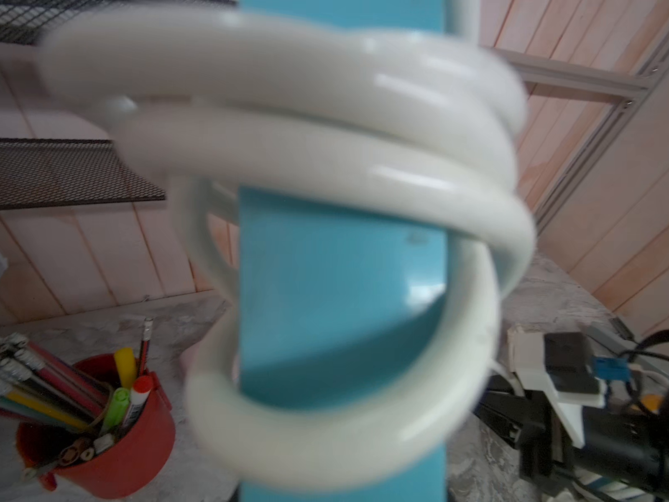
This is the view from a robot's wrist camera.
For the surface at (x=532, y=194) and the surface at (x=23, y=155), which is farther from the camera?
The surface at (x=532, y=194).
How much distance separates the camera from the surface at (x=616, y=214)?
Around 25.2 inches.
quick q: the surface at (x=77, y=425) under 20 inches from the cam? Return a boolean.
True
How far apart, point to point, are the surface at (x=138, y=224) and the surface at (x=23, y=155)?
Around 4.7 inches.
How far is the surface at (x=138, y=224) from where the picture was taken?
Around 15.0 inches.
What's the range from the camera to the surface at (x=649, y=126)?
Around 22.9 inches.
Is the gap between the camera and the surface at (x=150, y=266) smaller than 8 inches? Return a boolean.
False
